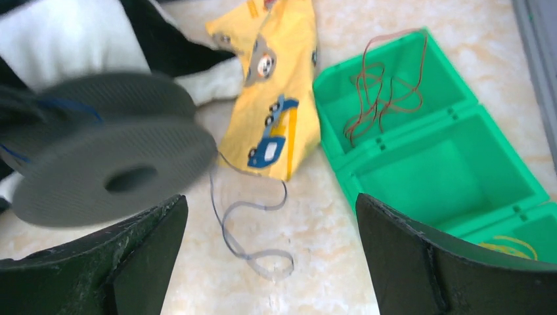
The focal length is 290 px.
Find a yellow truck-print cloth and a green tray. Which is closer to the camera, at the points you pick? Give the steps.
Yellow truck-print cloth: at (265, 31), depth ~ 45.6 cm
Green tray: at (441, 167), depth ~ 37.9 cm
Comparison: 37.9 < 45.6
Closer: green tray
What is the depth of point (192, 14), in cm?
53.8
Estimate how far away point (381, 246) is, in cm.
11.4
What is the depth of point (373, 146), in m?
0.326
